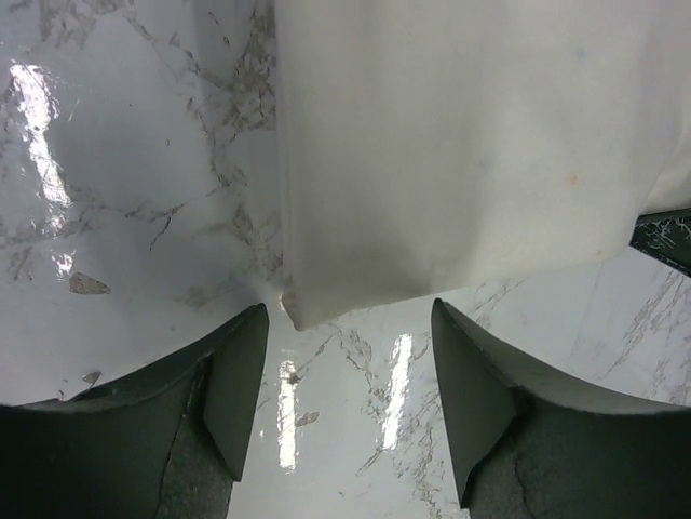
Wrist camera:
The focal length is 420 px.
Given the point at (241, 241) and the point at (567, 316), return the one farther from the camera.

The point at (567, 316) is further.

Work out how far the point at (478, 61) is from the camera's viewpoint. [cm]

About 12.9 centimetres from the camera.

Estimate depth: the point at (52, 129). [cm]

10.5 centimetres or so.

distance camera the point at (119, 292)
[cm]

About 12.8 centimetres from the camera.

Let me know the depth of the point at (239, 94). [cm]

It's 11.9 centimetres away.

